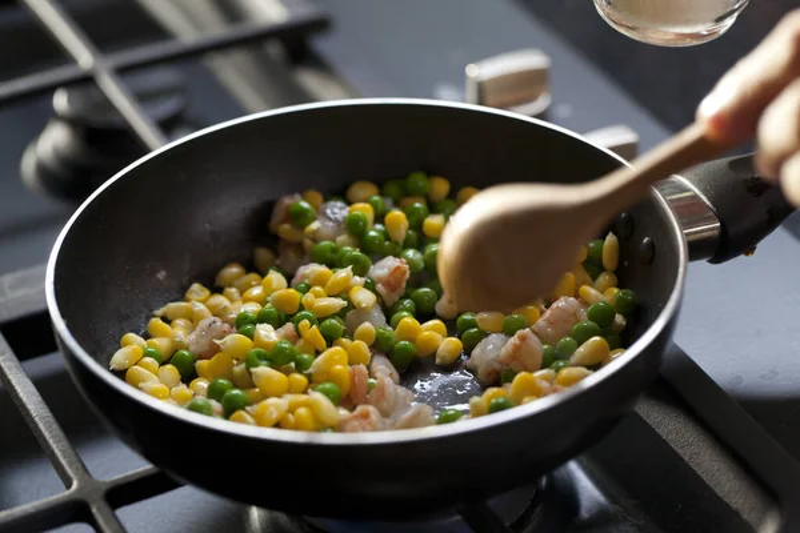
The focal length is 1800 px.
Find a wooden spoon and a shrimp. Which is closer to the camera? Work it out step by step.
Wooden spoon: at (547, 225), depth ≈ 56.6 cm
Shrimp: at (390, 277), depth ≈ 67.2 cm
Depths: 56.6 < 67.2
Answer: wooden spoon
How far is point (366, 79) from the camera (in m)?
0.812
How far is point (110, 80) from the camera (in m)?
0.777
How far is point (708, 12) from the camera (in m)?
0.622
